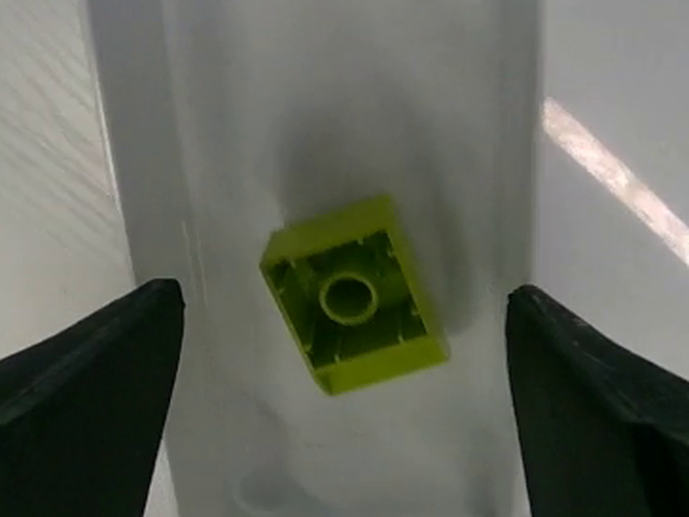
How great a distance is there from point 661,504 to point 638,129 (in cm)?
11.6

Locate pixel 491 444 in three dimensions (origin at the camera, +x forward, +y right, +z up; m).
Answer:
(0.210, 0.041, -0.052)

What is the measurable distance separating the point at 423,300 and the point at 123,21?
0.091 meters

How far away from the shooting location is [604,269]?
0.603 feet

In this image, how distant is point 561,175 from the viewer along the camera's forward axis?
6.83 inches

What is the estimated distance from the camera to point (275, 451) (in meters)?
0.216

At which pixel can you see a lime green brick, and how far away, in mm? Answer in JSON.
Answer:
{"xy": [353, 298], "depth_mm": 170}

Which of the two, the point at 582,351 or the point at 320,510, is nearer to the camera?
the point at 582,351

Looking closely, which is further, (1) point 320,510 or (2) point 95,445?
(1) point 320,510

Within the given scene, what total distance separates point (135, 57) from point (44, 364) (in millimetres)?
88

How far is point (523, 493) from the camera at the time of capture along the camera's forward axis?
0.695 feet

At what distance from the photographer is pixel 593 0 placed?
0.511 ft

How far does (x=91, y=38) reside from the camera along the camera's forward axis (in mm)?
161

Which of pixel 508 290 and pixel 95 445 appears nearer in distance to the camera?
pixel 95 445

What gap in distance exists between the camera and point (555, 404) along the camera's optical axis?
111 mm

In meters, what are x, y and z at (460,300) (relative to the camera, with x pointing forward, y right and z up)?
(0.189, 0.030, -0.010)

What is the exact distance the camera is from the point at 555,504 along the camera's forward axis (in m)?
0.112

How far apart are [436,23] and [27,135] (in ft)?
0.335
